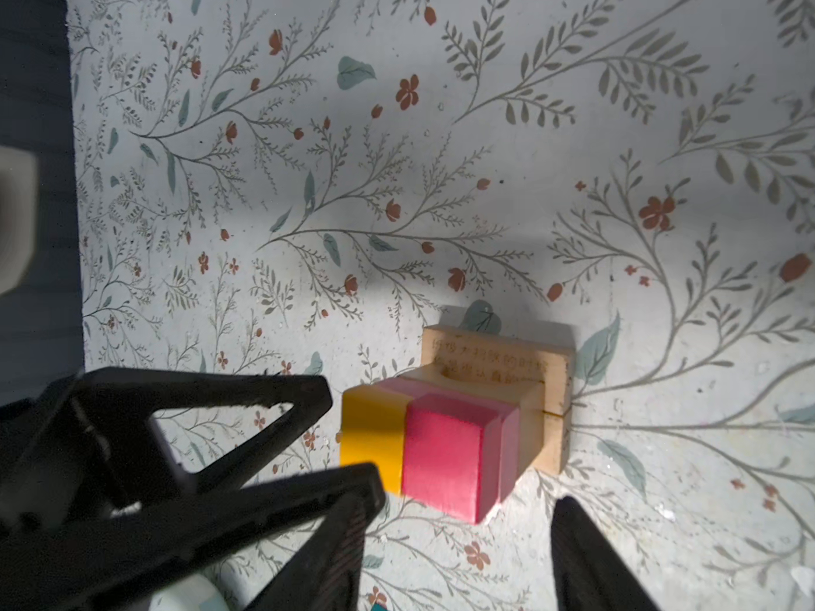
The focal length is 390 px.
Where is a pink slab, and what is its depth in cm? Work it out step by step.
Pixel: (452, 431)
Endpoints: (403, 454), (499, 462)
Size in pixels = sqrt((499 - 403)^2 + (462 - 454)^2) = 96 px
Real size: about 3.2 cm
Distance = focal length * real size / size in pixels = 390 * 3.2 / 96 = 13.0 cm
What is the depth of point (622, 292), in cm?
16.5
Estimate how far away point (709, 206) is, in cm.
14.7
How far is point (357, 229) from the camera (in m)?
0.241
